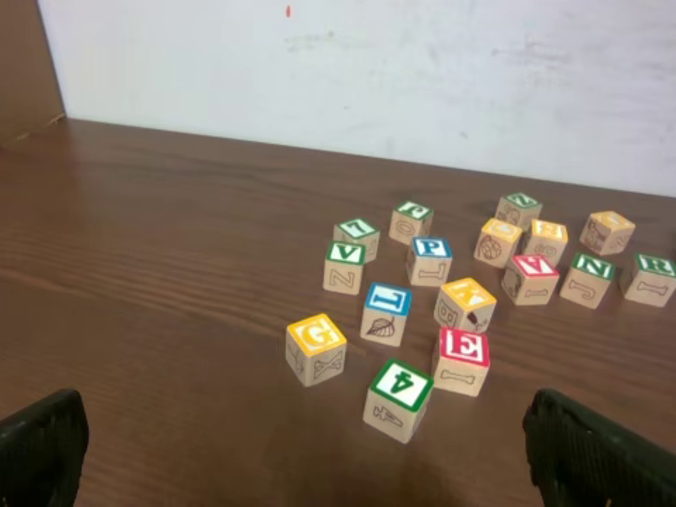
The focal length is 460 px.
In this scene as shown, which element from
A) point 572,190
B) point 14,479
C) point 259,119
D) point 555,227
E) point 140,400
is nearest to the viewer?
point 14,479

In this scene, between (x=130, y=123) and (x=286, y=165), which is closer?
(x=286, y=165)

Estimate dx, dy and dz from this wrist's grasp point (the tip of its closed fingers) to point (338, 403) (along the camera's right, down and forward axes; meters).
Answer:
(0.008, 0.061, 0.195)

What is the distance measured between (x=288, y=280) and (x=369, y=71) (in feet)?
1.026

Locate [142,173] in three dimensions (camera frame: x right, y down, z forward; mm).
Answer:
(-233, -95, 529)

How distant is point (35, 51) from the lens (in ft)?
1.955

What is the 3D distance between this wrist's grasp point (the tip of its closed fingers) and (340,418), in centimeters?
19.8

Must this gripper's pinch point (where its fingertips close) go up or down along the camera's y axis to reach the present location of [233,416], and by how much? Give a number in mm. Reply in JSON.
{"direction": "down", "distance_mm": 65}

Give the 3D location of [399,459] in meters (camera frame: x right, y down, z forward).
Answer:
(0.034, 0.117, 0.263)

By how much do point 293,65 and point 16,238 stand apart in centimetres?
37.2

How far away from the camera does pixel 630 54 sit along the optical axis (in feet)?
1.670

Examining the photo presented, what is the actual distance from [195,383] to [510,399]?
0.674 feet

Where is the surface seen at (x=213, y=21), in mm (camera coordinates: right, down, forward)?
(-157, -291, 561)

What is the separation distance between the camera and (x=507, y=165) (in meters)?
0.596

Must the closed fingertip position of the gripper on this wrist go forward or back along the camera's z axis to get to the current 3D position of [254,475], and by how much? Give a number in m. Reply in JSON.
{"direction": "forward", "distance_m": 0.150}

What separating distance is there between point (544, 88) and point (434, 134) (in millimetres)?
130

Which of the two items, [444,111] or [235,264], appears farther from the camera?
[444,111]

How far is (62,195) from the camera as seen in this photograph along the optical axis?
477mm

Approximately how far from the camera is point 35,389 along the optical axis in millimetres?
274

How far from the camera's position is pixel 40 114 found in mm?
622

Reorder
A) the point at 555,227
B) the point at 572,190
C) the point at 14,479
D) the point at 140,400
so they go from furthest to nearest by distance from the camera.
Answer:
the point at 572,190 → the point at 555,227 → the point at 140,400 → the point at 14,479

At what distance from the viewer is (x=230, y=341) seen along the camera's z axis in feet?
1.064

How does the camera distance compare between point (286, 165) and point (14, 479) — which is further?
point (286, 165)

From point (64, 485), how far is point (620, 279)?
454 mm

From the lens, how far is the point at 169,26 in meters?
0.572

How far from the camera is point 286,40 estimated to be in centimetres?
55.8

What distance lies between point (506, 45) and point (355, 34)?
17.0 cm
